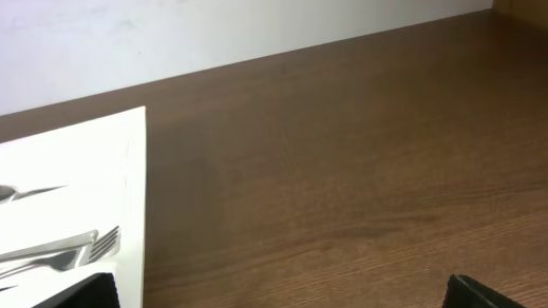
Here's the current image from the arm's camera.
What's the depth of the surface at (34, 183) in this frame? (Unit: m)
0.393 metres

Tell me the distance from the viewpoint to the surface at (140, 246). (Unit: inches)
9.6 inches

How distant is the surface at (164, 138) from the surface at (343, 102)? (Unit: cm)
23.9 centimetres

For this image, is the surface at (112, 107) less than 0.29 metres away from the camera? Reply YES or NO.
NO

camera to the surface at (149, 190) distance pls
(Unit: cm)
36.7 centimetres

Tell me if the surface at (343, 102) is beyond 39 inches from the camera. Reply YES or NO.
NO

